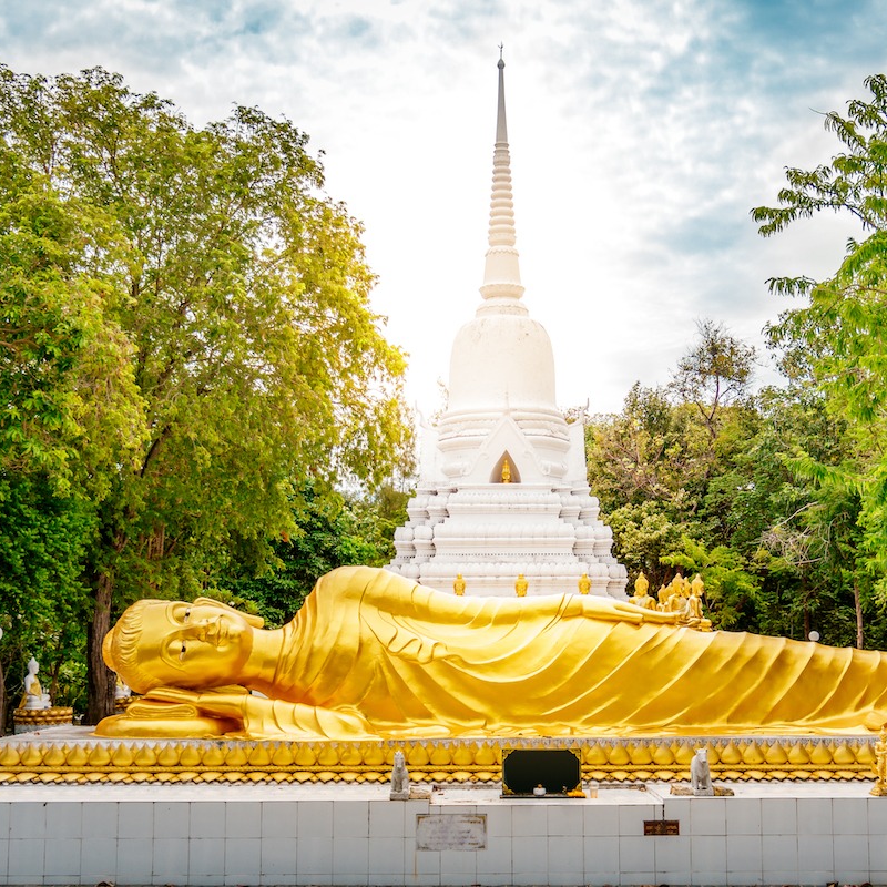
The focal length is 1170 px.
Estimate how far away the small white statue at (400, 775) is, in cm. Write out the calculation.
Edges: (401, 751), (400, 800)
Actual span ~ 40.2 cm
Apparent span = sqrt((401 - 400)**2 + (800 - 751)**2) = 49 px
Distance from the camera = focal length * actual span / apparent span = 1170 * 40.2 / 49 = 959.9 cm
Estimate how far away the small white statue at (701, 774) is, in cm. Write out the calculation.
Edges: (697, 748), (706, 796)
Actual span ~ 39.5 cm
Apparent span = sqrt((706 - 697)**2 + (796 - 748)**2) = 49 px
Distance from the camera = focal length * actual span / apparent span = 1170 * 39.5 / 49 = 943.2 cm
